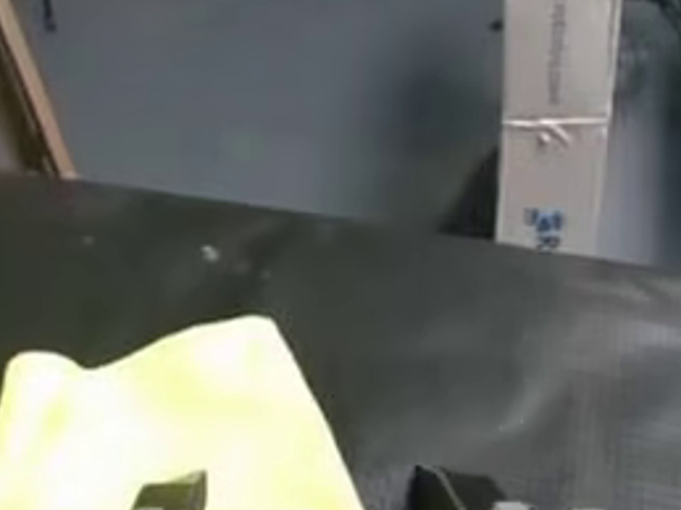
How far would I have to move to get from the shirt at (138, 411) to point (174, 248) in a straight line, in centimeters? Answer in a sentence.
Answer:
My estimate is 8.3 cm.
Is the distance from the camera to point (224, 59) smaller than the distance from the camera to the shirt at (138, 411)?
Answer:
No.
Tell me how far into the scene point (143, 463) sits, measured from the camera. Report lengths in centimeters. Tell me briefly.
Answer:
Approximately 23.6 cm.
